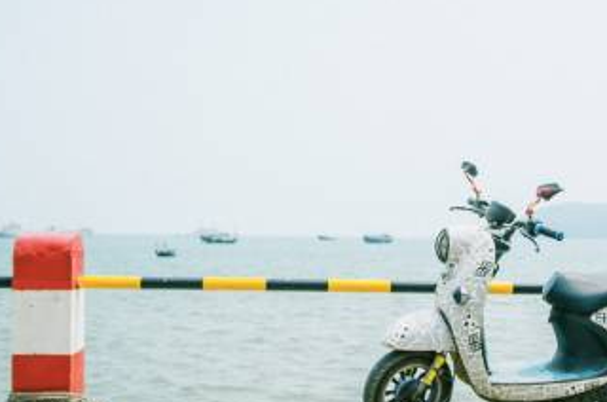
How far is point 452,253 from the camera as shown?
595 centimetres

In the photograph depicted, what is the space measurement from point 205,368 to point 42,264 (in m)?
20.7

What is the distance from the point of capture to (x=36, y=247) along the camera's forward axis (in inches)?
273

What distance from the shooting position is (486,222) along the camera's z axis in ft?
20.1

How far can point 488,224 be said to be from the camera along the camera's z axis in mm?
6105

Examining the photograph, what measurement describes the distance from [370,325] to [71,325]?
34079 mm

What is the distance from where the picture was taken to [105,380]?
25.4 m

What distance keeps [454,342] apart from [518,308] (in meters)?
42.5

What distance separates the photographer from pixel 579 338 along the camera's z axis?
6.16 meters

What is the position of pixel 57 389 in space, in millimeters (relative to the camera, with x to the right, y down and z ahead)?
(-1707, 1324, 6897)

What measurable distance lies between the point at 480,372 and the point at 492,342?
2355cm

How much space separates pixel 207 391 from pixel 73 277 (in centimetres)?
1645

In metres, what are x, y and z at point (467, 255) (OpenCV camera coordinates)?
(1.04, 0.34, 5.99)

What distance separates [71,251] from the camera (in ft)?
22.9

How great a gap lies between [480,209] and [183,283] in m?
2.31

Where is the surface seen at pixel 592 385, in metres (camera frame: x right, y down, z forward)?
(1.85, 1.19, 5.98)

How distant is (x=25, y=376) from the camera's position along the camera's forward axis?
6.90 metres

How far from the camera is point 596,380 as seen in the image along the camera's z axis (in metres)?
5.96
